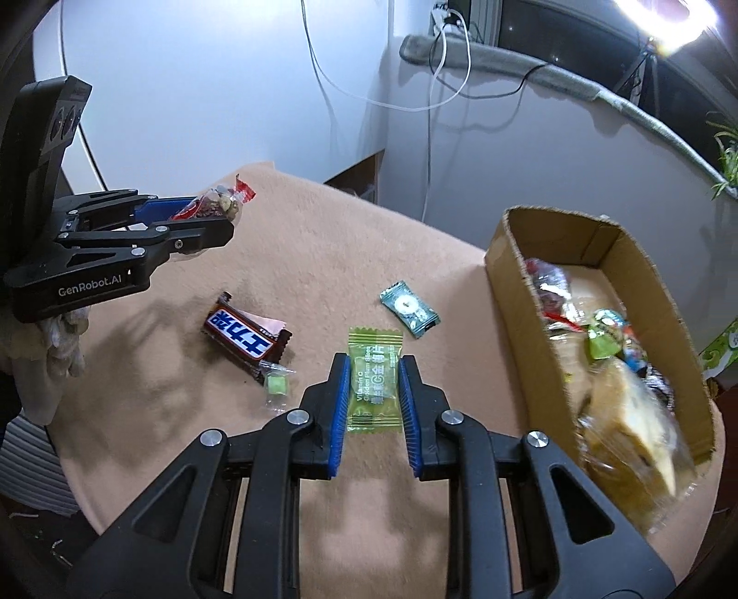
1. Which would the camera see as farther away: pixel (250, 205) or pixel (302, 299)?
pixel (250, 205)
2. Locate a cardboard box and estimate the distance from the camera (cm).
(508, 277), 19 centimeters
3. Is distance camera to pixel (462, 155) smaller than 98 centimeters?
yes
